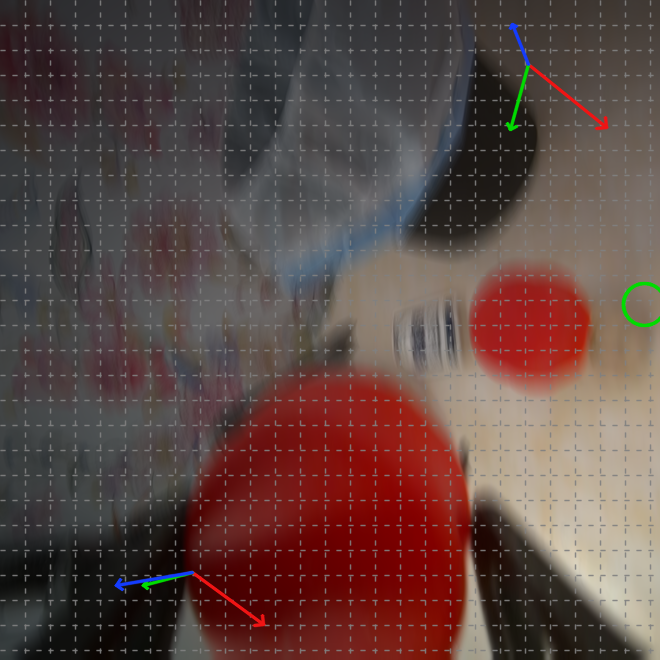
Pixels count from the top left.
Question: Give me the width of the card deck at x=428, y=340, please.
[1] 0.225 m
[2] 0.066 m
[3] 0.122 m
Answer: [2]

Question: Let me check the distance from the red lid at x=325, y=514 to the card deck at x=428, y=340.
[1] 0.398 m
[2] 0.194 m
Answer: [1]

